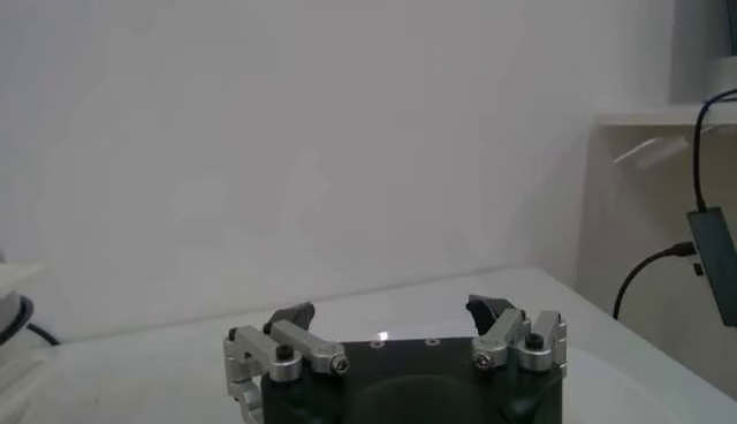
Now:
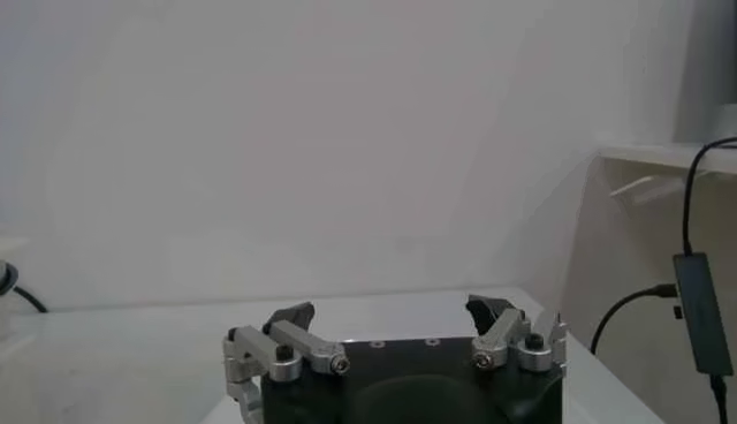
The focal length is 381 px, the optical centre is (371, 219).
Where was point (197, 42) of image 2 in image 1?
[184, 54]
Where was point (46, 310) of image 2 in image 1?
[60, 343]
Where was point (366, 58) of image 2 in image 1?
[356, 51]
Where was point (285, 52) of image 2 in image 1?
[273, 55]
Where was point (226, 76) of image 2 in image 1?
[217, 85]
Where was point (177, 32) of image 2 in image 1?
[163, 47]
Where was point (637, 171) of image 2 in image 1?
[639, 135]
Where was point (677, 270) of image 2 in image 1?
[693, 227]
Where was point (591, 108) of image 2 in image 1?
[585, 78]
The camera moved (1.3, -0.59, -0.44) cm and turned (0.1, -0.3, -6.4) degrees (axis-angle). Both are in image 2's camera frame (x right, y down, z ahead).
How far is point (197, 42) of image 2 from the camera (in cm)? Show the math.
In image 1: (184, 54)
Lens distortion: small
With the camera's turn undone = (184, 54) rotated by (-0.1, 0.3, 6.4) degrees = (206, 36)
Disparity in x = 206 - 197 = 9 px, too small to triangulate
Depth ≈ 48.4 cm
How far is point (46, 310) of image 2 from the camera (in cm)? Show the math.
In image 1: (60, 343)
Lens distortion: small
With the camera's turn undone = (60, 343) rotated by (-0.1, 0.3, 6.4) degrees = (51, 308)
Disparity in x = 51 - 46 = 5 px, too small to triangulate
Depth ≈ 56.7 cm
